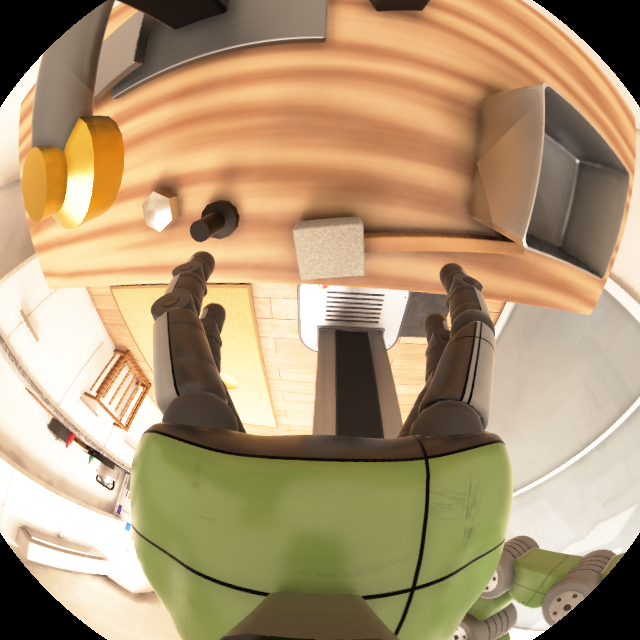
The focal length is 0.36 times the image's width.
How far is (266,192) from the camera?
19.1cm

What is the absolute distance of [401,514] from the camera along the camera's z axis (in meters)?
0.022

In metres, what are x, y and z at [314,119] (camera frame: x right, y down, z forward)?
(-0.005, -0.174, 0.148)

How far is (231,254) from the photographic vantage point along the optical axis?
0.756ft

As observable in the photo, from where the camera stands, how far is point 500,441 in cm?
3.1

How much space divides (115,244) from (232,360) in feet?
4.514

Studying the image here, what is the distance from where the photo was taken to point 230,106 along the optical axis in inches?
5.36

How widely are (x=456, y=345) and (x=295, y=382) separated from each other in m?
1.644

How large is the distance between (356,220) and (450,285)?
4.43 inches

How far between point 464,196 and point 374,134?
10.8cm

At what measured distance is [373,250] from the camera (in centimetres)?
20.7

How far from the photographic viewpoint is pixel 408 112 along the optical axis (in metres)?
0.136

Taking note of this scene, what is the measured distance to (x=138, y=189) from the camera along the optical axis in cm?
17.7

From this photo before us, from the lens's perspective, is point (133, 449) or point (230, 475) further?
point (133, 449)

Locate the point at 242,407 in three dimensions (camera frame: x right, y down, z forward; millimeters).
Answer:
(-687, 775, 1876)

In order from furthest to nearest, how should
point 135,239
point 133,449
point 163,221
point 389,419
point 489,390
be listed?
point 133,449 > point 389,419 > point 135,239 > point 163,221 > point 489,390

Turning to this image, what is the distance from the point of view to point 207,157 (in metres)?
0.166

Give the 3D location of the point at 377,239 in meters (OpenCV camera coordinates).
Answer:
(0.053, -0.074, 0.200)

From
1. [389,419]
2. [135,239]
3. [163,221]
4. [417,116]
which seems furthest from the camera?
[389,419]

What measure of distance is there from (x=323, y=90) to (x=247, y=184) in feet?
0.376

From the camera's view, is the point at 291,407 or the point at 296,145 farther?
the point at 291,407

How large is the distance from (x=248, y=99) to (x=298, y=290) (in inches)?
29.85

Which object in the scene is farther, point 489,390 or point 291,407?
point 291,407
